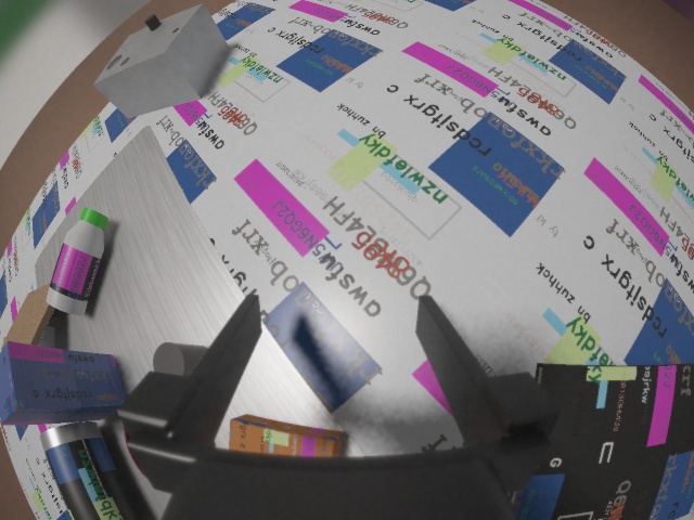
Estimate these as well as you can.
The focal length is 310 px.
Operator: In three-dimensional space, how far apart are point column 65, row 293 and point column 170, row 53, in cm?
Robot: 24.7 centimetres
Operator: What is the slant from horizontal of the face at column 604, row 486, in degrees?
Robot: 0 degrees
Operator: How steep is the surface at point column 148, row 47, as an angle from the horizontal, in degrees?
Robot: 0 degrees
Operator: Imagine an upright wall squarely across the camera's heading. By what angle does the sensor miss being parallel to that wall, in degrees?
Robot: 71 degrees
